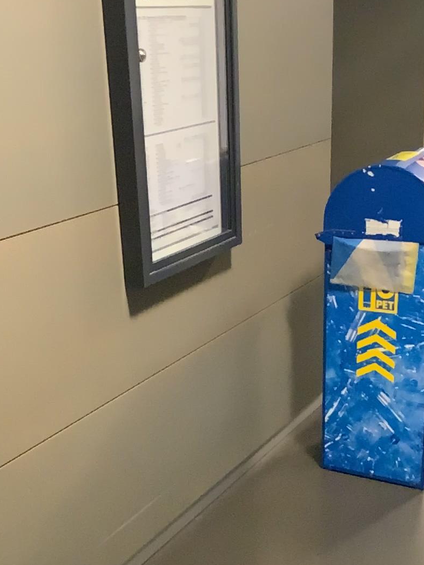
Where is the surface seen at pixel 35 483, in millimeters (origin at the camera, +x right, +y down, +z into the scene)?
(-427, 485, 2042)

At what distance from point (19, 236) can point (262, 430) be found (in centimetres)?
148

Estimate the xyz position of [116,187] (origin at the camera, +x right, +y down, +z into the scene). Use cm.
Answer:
(-24, -24, 220)

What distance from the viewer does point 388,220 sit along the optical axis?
270 cm

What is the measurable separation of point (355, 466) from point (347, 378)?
33 centimetres

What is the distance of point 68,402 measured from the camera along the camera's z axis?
7.01 feet

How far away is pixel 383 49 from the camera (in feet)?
13.7

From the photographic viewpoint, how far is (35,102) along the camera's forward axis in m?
1.92

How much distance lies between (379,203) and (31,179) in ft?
3.91

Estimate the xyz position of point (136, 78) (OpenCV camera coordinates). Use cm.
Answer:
(-19, -50, 219)

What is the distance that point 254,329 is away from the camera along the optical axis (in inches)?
116

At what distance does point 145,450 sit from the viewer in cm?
247

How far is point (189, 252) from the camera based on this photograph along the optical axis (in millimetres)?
2498

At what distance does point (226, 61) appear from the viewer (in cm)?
262

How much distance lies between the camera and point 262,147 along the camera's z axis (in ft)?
9.35
